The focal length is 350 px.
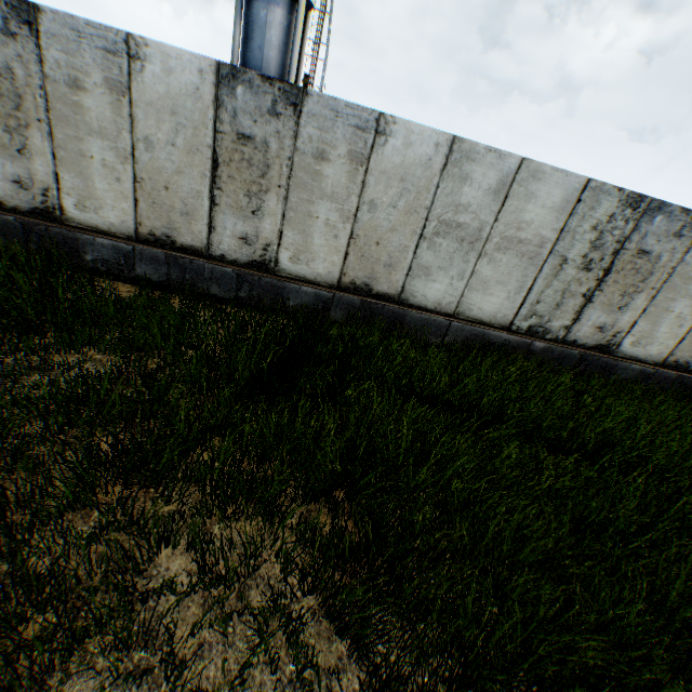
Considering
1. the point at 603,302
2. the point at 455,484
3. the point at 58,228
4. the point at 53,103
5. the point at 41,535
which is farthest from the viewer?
the point at 603,302

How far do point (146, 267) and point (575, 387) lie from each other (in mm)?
8466

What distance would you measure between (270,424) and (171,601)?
167cm

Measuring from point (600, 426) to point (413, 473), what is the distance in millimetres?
3335

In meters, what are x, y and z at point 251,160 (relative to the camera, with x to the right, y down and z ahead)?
(-1.53, -3.00, 5.61)

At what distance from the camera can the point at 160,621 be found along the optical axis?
2240mm

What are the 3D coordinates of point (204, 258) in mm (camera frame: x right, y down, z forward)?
(-2600, -1604, 6375)

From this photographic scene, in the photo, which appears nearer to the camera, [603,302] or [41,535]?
[41,535]

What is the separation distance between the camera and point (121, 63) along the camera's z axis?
16.3ft

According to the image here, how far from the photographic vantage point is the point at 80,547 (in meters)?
2.64

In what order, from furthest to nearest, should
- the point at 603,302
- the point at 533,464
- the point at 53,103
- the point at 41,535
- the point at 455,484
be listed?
1. the point at 603,302
2. the point at 53,103
3. the point at 533,464
4. the point at 455,484
5. the point at 41,535

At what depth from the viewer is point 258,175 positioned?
5.71 meters

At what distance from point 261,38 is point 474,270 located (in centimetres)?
2040

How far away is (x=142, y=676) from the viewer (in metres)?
2.06

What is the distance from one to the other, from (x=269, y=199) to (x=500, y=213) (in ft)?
13.1

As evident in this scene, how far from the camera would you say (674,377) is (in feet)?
25.5

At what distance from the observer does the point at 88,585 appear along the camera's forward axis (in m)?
2.34

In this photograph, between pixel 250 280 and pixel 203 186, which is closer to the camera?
pixel 203 186

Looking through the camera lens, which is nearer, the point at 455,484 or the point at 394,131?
the point at 455,484

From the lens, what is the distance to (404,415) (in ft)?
15.0

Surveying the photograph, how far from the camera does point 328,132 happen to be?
543 cm

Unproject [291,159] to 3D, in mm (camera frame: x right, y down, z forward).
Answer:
(-884, -3020, 5602)

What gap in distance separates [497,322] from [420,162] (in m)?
3.47
